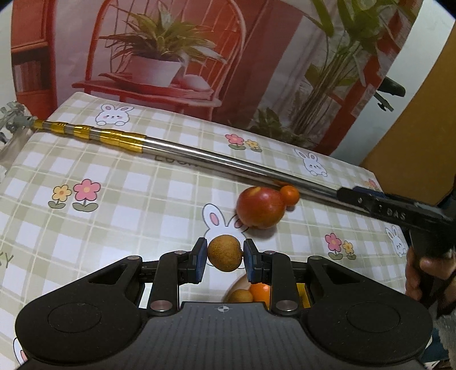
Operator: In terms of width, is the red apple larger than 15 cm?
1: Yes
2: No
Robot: 2
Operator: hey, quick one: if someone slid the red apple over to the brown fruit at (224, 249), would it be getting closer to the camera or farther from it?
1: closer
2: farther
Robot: 1
